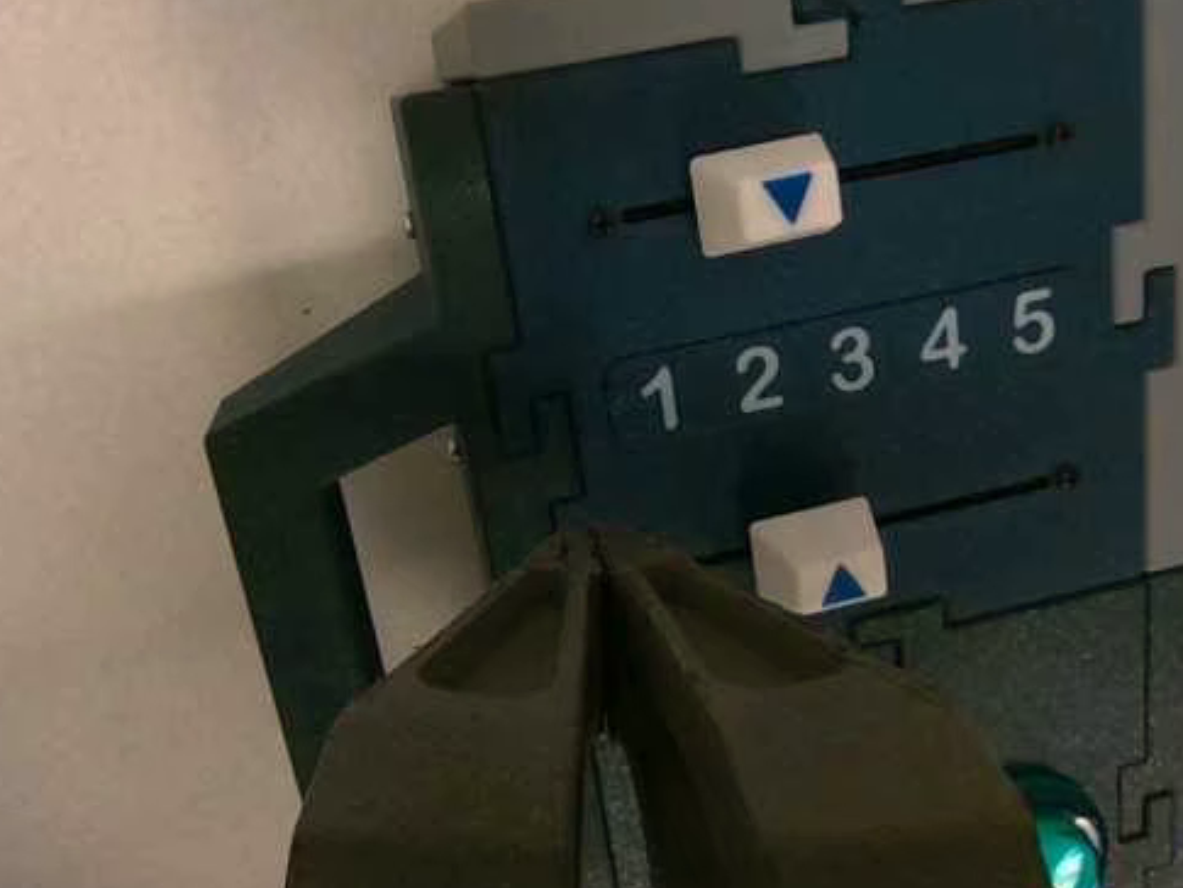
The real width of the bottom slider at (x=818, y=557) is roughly 2.0 centimetres.
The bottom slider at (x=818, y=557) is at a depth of 15.6 centimetres.
